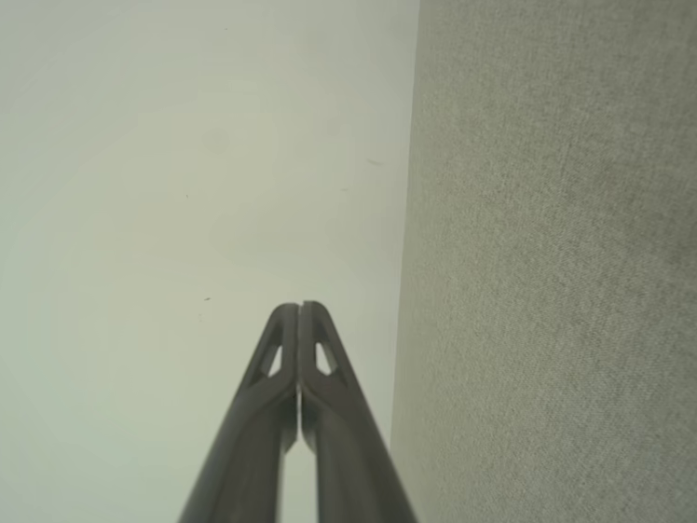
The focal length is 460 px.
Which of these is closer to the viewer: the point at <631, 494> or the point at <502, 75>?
The point at <631, 494>
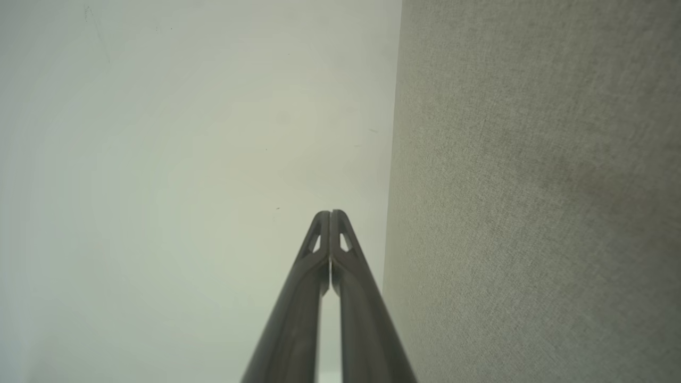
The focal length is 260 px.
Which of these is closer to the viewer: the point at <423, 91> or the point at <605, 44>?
The point at <605, 44>
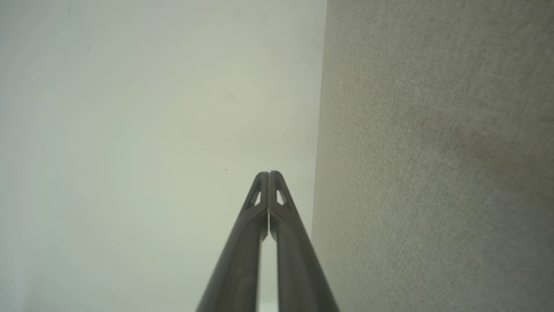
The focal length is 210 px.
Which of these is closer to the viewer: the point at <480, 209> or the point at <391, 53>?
The point at <480, 209>
